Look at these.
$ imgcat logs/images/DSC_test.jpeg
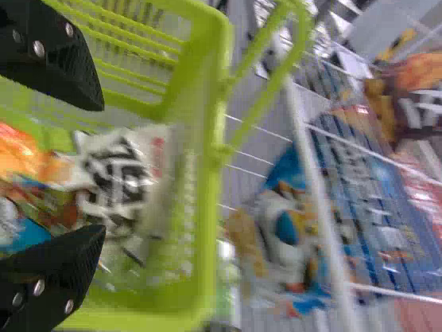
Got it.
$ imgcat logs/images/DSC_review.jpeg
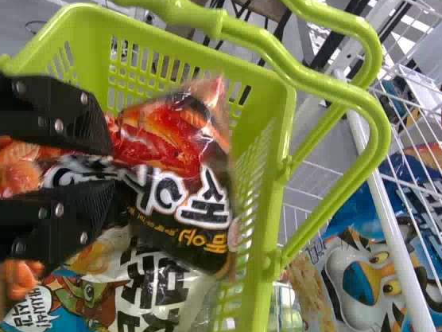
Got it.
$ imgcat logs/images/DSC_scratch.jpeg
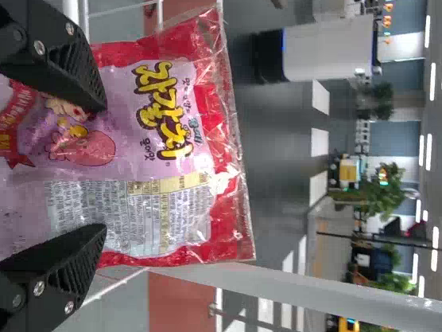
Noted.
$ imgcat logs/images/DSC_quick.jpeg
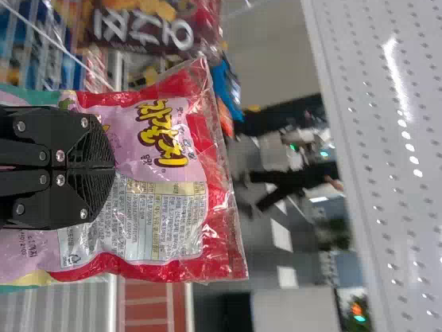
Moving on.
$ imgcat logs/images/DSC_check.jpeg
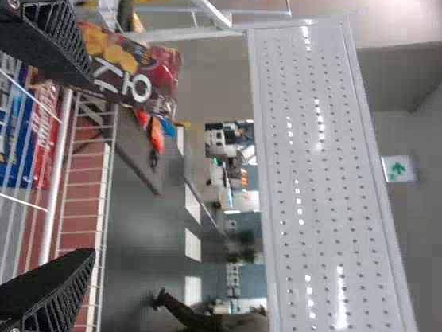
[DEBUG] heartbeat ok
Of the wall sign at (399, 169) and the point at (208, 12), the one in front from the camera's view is the point at (208, 12).
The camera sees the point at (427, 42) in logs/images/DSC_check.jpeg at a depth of 173.5 centimetres.
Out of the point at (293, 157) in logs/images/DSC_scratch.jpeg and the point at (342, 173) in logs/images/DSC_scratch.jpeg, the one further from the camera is the point at (342, 173) in logs/images/DSC_scratch.jpeg.
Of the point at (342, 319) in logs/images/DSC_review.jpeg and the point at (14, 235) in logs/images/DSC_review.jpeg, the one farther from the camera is the point at (342, 319) in logs/images/DSC_review.jpeg.
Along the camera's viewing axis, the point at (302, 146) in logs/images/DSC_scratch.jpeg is 475.5 centimetres out.
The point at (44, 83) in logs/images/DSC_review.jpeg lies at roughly 11.9 centimetres from the camera.
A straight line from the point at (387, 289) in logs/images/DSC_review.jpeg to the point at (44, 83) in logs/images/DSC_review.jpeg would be 40.5 centimetres long.
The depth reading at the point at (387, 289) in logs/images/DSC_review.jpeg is 36.8 centimetres.
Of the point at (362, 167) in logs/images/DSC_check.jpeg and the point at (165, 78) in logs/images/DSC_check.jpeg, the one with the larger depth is the point at (165, 78) in logs/images/DSC_check.jpeg.
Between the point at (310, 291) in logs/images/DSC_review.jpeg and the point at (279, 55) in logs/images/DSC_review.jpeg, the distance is 43.1 centimetres.
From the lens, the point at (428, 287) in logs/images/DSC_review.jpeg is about 33.9 centimetres away.
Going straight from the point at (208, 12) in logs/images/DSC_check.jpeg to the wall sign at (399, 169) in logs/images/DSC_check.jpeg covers 228.6 centimetres.
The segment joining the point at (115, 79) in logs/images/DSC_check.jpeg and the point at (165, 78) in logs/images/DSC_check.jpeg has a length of 9.3 centimetres.
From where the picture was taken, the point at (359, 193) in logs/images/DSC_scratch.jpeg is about 677.3 centimetres away.
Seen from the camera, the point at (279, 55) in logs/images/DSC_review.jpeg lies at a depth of 11.8 centimetres.
